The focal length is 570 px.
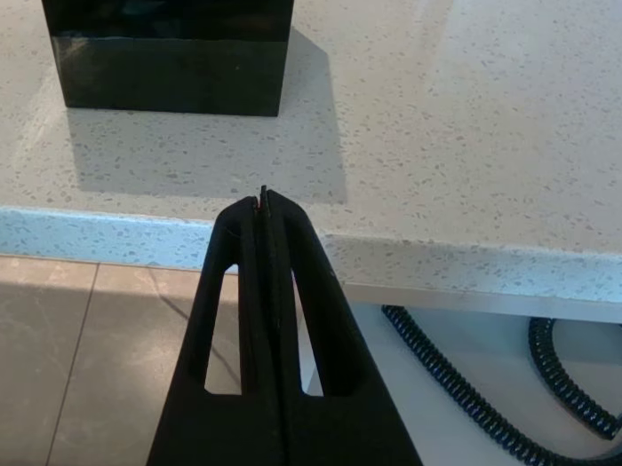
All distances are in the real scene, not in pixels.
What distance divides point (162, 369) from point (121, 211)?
92.6cm

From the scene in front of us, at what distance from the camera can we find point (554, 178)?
1.146ft

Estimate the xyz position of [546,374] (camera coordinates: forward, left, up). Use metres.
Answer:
(0.705, -0.264, -0.162)

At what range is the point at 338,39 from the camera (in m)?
0.42

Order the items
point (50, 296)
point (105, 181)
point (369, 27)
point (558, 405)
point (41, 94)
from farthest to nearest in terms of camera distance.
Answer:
1. point (50, 296)
2. point (558, 405)
3. point (369, 27)
4. point (41, 94)
5. point (105, 181)

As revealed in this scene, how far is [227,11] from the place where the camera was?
27.6cm

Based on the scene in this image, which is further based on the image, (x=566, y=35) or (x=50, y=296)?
(x=50, y=296)

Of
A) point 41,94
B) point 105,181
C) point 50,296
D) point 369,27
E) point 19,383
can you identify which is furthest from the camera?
point 50,296

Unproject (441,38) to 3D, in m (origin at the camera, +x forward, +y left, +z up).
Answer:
(0.434, -0.091, 0.140)

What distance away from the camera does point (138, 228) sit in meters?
0.29

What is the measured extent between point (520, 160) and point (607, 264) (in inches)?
2.94

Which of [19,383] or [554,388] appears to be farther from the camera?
[19,383]

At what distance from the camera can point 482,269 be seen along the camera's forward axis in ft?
1.05

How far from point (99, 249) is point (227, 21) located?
136mm

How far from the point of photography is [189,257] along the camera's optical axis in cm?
30.1

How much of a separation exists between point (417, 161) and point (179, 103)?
14.0cm

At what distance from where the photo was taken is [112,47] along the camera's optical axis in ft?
0.94

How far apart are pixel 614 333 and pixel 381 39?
0.53 m

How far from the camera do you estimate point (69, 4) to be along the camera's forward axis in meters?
0.27

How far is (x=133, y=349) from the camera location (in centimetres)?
115.6

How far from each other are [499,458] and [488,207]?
1.396ft

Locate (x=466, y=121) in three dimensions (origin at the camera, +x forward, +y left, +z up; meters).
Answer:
(0.374, -0.093, 0.069)
